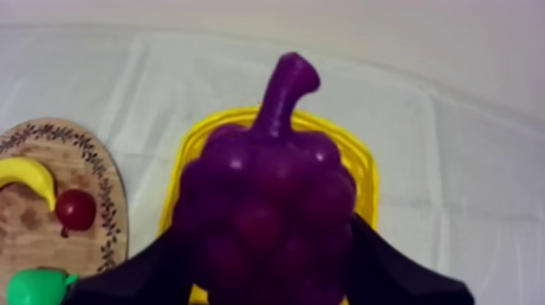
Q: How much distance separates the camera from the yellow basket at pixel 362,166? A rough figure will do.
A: Approx. 29 cm.
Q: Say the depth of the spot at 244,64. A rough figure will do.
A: Approx. 43 cm.
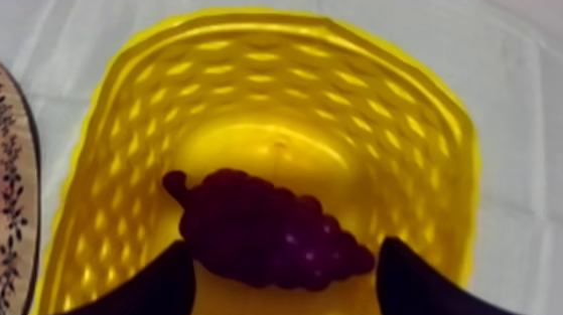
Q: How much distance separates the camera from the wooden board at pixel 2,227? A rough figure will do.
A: Approx. 22 cm.
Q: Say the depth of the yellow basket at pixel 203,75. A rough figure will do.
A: Approx. 21 cm.
